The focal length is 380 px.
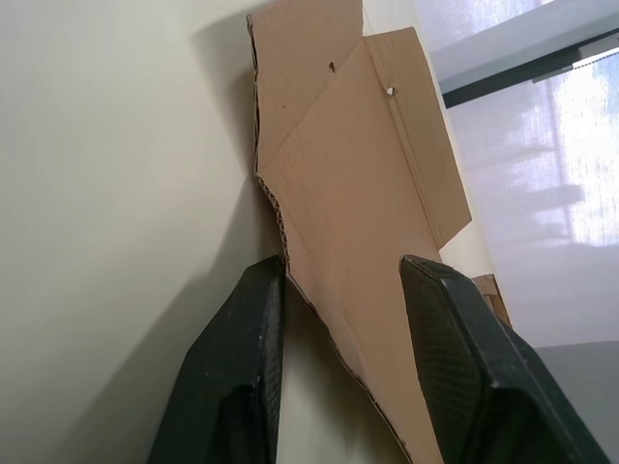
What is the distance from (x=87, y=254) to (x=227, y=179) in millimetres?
40

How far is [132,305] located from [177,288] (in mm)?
10

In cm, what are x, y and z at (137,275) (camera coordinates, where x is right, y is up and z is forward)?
(-3.4, -0.8, 7.4)

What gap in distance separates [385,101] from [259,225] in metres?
0.196

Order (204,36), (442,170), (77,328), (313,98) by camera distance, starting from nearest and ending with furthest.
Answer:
(77,328) → (204,36) → (313,98) → (442,170)

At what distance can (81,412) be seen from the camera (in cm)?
6.2

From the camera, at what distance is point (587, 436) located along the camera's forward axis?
0.052 meters

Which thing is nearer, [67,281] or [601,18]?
[67,281]

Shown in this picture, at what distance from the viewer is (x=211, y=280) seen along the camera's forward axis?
8.8 cm

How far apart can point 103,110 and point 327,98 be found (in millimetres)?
97

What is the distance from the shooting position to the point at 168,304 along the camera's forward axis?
0.257 ft

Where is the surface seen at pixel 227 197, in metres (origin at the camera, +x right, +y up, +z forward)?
(-0.021, 0.009, 0.097)

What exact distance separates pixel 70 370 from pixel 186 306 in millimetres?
24

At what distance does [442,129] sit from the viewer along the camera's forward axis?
311 millimetres

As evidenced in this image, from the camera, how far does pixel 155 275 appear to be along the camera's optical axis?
77 mm

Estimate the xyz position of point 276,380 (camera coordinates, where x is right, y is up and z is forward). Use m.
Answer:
(-0.007, -0.028, 0.073)

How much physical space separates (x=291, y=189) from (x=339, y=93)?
0.087 metres

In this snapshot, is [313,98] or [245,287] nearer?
[245,287]

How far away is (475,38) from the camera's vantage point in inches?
29.47

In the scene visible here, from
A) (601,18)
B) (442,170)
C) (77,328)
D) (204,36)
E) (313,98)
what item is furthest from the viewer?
(601,18)

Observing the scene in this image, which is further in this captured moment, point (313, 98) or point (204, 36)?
point (313, 98)

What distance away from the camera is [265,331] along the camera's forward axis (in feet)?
0.213

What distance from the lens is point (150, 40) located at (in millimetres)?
90
